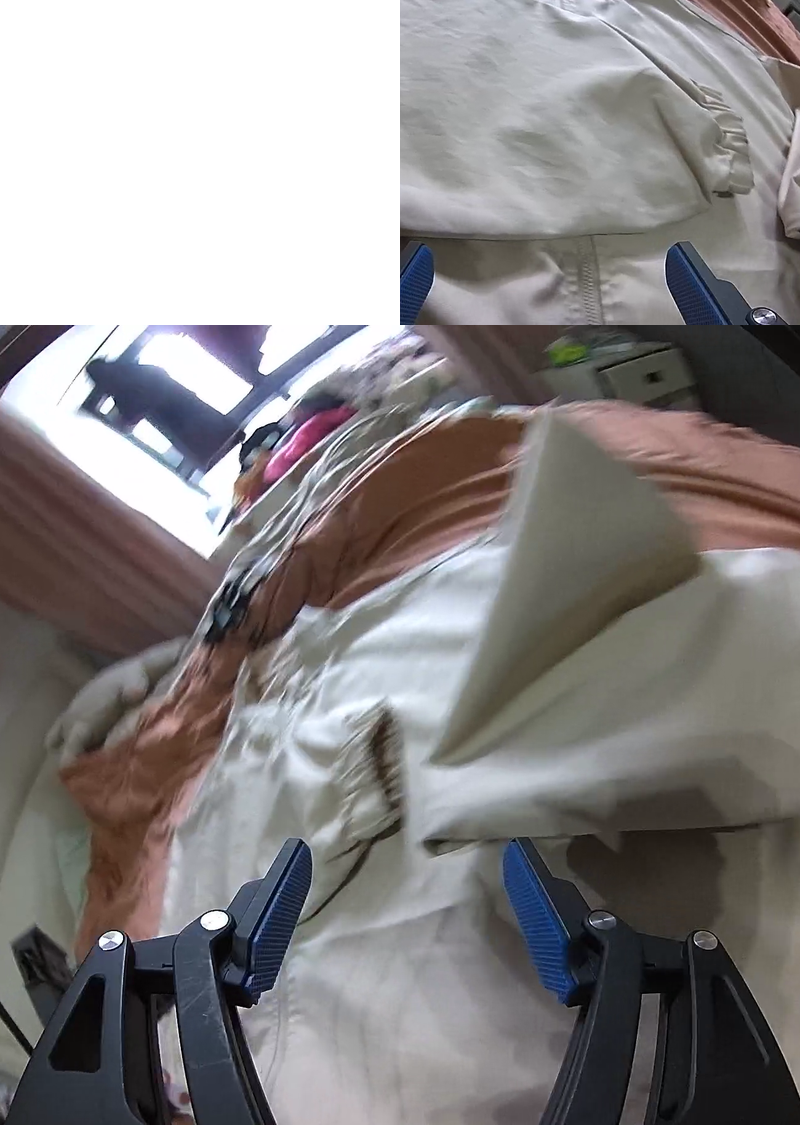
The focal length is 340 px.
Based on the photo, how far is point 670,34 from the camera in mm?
378

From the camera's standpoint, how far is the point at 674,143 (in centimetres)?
24.0

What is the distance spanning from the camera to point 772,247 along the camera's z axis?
26.5 centimetres

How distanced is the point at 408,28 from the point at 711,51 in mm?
342

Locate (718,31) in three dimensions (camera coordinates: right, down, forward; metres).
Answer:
(0.171, -0.180, 0.438)

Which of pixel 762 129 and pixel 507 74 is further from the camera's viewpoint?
pixel 762 129

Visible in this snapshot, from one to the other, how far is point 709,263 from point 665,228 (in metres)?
0.04

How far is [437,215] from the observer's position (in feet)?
0.51

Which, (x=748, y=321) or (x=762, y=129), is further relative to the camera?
(x=762, y=129)

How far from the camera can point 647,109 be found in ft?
0.80

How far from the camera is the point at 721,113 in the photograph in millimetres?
276

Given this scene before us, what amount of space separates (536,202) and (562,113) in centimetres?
6.9

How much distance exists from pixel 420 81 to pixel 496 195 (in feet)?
0.30

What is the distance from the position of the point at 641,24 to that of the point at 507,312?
320mm

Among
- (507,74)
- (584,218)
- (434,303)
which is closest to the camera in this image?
(434,303)

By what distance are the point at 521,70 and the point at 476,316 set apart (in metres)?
0.17

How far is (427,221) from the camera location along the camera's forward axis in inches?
5.86

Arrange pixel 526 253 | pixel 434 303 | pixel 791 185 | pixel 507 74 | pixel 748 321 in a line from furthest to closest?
pixel 791 185
pixel 507 74
pixel 526 253
pixel 434 303
pixel 748 321

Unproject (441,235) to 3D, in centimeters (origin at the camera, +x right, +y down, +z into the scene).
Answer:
(-7.5, 3.6, 15.0)

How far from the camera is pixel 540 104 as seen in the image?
0.23 meters

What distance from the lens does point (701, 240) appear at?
231mm

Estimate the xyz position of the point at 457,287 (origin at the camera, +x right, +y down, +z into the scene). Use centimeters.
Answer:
(-6.5, 5.9, 14.2)

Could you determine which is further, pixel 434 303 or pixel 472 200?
pixel 472 200
